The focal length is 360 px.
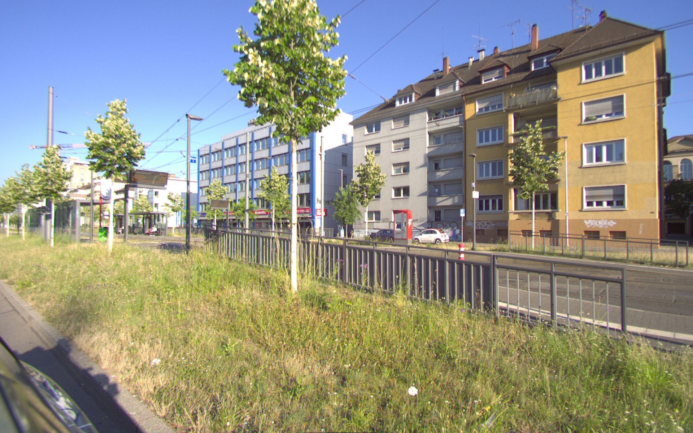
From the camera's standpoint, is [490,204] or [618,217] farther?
[490,204]

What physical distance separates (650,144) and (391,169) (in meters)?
24.1

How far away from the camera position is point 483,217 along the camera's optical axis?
36.1 metres

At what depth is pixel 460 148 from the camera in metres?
38.0

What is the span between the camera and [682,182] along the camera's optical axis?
66380mm

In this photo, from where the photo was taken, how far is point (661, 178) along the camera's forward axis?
104 feet

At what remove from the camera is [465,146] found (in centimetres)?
3752

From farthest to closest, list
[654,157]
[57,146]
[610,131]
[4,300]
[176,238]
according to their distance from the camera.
[176,238]
[610,131]
[654,157]
[57,146]
[4,300]

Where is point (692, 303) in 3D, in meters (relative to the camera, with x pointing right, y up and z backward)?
(6.45, -1.57, -6.62)

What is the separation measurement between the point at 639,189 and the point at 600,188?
232cm

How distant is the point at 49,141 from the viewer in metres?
22.3

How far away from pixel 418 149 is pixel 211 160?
48.6 metres

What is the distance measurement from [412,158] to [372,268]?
3685cm

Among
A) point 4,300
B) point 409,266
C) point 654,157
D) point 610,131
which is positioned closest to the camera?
point 409,266

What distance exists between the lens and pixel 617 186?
27029 mm

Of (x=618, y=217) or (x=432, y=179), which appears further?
(x=432, y=179)

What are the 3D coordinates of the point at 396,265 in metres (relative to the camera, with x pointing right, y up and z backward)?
(0.94, -0.84, -6.17)

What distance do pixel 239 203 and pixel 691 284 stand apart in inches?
2153

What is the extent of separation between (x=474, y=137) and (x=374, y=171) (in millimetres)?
18541

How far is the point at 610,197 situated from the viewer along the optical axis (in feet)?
89.7

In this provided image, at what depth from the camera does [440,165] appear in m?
42.9

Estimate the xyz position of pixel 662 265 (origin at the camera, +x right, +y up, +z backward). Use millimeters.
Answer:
(11604, -1766, -13000)

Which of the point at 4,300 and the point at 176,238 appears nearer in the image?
the point at 4,300
